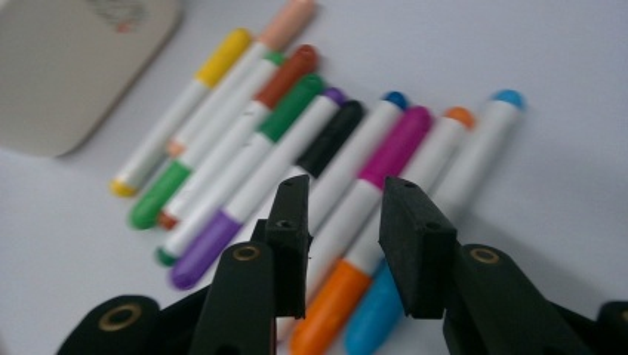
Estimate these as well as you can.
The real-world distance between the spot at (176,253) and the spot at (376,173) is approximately 117mm.
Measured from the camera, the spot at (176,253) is 178mm away.
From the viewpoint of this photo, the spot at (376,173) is 158mm away.
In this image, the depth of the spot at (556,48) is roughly 164mm.
